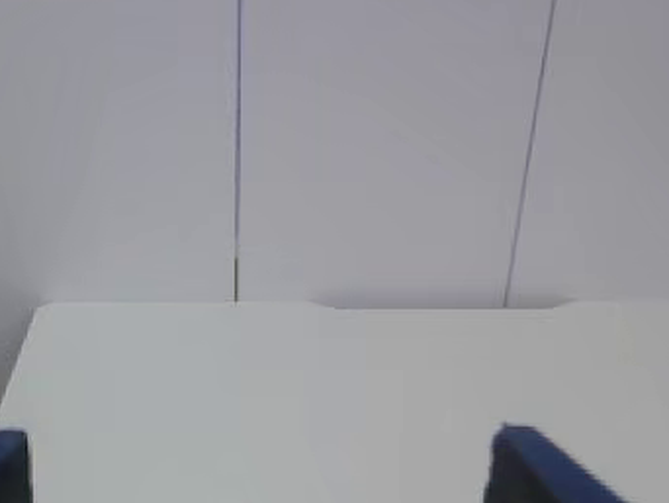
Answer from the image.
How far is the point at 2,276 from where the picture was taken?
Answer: around 1.36 meters
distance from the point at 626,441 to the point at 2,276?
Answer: around 0.86 meters
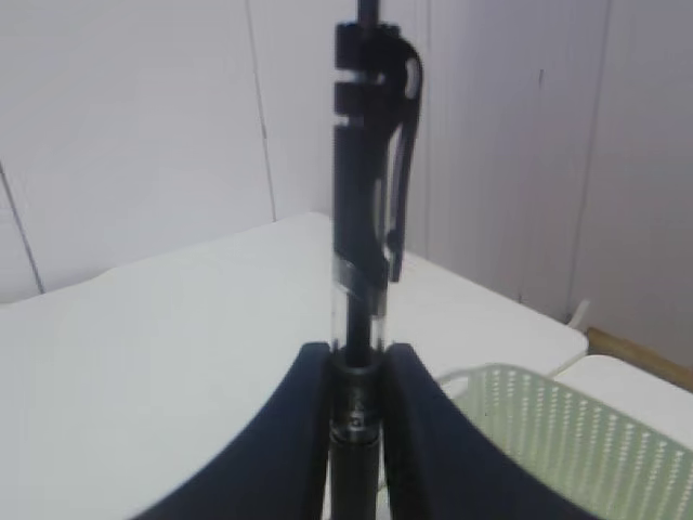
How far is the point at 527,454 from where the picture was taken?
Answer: around 0.45 meters
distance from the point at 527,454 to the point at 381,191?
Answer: around 0.43 meters
